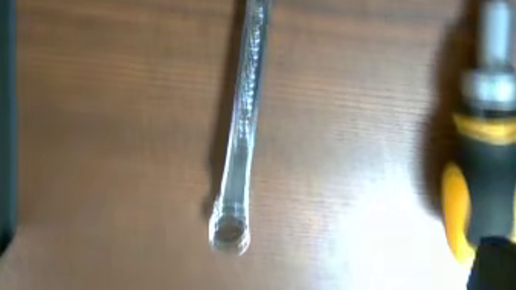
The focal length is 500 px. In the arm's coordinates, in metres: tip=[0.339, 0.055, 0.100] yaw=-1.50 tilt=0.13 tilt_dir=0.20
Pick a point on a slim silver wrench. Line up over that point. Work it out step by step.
Slim silver wrench: at (252, 34)
Where the gripper would land: (234, 80)
Offset right in the picture ≈ 0.007 m
Offset up in the picture ≈ 0.020 m
Picture right, in the arm's axes = (cos(yaw), sin(yaw)) = (cos(-1.50), sin(-1.50)) = (0.071, -0.997)
Picture up, in the arm's axes = (-sin(yaw), cos(yaw)) = (0.997, 0.071)
Move = offset right · picture right + offset up · picture up = 0.007 · (0.071, -0.997) + 0.020 · (0.997, 0.071) = (0.020, -0.006) m
New position = tip + move = (0.339, 0.055) + (0.020, -0.006) = (0.359, 0.049) m
Length of the move = √(0.020² + (-0.006)²) = 0.021 m
Lined up before the move (within 0.02 m)? 0.021 ≥ 0.02, so no
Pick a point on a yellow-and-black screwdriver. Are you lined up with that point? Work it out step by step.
Yellow-and-black screwdriver: at (487, 164)
Where the gripper would land: (234, 80)
Offset right in the picture ≈ 0.096 m
Offset up in the picture ≈ -0.024 m
Picture right, in the arm's axes = (cos(yaw), sin(yaw)) = (cos(-1.50), sin(-1.50)) = (0.071, -0.997)
Picture up, in the arm's axes = (-sin(yaw), cos(yaw)) = (0.997, 0.071)
Move = offset right · picture right + offset up · picture up = 0.096 · (0.071, -0.997) + (-0.024) · (0.997, 0.071) = (-0.017, -0.097) m
New position = tip + move = (0.339, 0.055) + (-0.017, -0.097) = (0.322, -0.042) m
Length of the move = √((-0.017)² + (-0.097)²) = 0.098 m
Lined up (within 0.02 m)? 0.098 ≥ 0.02, so no
